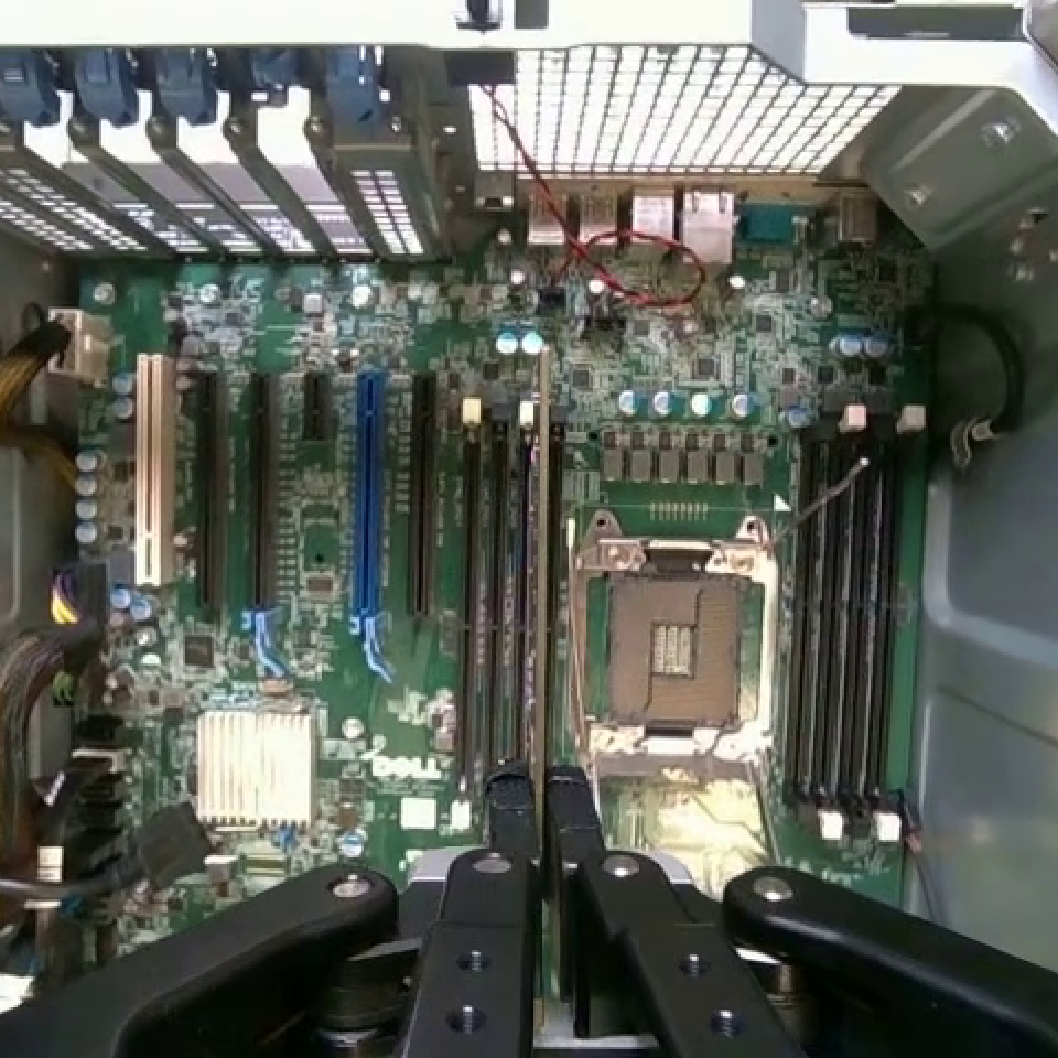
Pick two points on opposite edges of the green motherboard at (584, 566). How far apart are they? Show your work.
True span ~ 30.5 cm
Edges: (110, 595), (920, 546)
Apparent span = sqrt((920 - 110)**2 + (595 - 546)**2) = 811 px
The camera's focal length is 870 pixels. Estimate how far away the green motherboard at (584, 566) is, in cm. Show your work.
Depth = focal length * true span / apparent span = 870 * 30.5 / 811 = 32.7 cm
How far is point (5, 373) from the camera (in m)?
0.265
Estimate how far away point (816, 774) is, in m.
0.323
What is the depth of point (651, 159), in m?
0.271
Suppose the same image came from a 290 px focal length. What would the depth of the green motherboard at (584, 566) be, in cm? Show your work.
Depth = focal length * true span / apparent span = 290 * 30.5 / 811 = 10.9 cm
